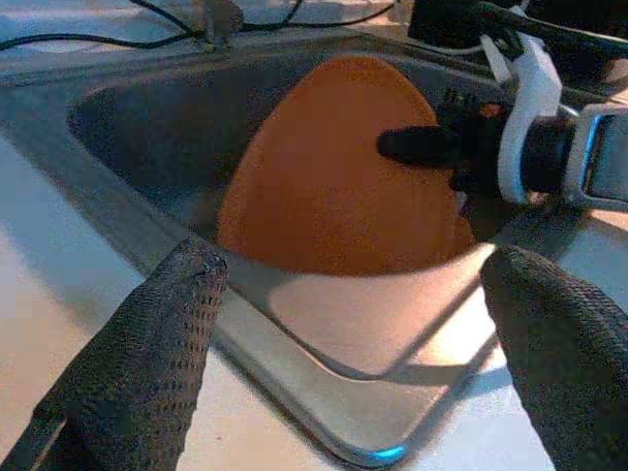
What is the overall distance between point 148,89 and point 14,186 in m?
0.211

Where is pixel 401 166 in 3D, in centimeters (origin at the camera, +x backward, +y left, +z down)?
(-33.0, -6.8, -5.3)

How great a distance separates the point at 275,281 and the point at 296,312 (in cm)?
2.2

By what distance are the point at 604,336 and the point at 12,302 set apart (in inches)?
8.00

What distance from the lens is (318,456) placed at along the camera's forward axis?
134mm

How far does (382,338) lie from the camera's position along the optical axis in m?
0.173

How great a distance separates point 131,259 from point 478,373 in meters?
0.161

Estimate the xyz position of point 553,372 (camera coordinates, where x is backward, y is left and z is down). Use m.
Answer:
(-0.074, -0.042, 0.024)

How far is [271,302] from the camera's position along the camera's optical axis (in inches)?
7.33

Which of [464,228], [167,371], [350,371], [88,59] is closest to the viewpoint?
[167,371]

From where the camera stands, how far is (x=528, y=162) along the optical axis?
0.243 metres

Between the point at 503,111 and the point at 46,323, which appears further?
the point at 503,111

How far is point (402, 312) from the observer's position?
186mm

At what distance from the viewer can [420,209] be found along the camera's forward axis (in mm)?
317

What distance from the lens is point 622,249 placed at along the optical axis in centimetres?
25.9

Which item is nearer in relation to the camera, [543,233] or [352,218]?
[543,233]

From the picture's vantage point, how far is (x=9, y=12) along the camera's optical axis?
0.392m

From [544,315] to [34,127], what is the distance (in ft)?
1.111

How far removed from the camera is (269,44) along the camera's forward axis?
52.4 cm

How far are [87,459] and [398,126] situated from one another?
0.316 metres

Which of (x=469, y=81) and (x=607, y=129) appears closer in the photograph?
(x=607, y=129)

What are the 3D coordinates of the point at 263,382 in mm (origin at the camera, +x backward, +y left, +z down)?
(-153, 18, 53)

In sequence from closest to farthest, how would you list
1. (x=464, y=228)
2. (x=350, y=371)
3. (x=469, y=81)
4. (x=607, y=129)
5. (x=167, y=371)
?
(x=167, y=371) → (x=350, y=371) → (x=607, y=129) → (x=464, y=228) → (x=469, y=81)
